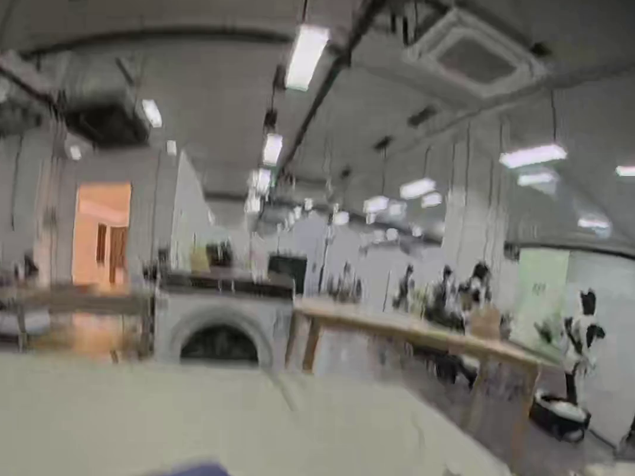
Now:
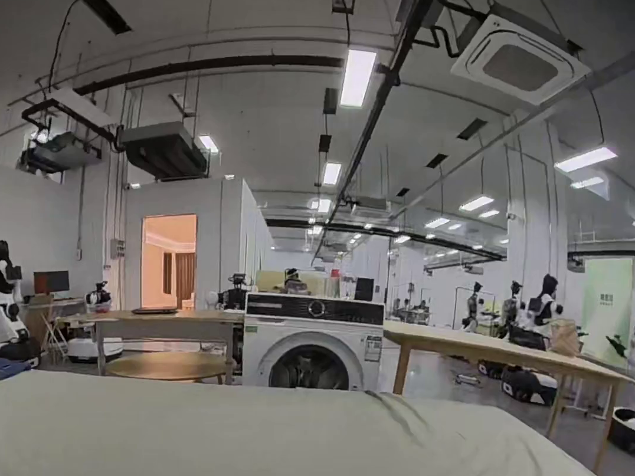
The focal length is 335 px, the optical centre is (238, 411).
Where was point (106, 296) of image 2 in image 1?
[35, 270]
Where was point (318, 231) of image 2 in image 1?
[257, 207]
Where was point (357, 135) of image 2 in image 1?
[302, 113]
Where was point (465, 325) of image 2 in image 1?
[395, 306]
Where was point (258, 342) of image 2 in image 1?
[170, 319]
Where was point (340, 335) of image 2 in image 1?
[250, 314]
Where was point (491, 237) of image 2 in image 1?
[430, 222]
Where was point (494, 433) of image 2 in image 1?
[386, 410]
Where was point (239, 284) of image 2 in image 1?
[160, 260]
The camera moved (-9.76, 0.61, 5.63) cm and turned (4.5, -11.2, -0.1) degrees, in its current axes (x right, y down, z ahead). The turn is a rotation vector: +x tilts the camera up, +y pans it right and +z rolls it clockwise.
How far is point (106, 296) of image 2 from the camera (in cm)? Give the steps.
In image 1: (35, 270)
Lens distortion: too large to triangulate
Depth ≈ 372.0 cm
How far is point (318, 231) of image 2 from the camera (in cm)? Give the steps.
In image 1: (257, 207)
Lens distortion: too large to triangulate
Depth ≈ 742.1 cm
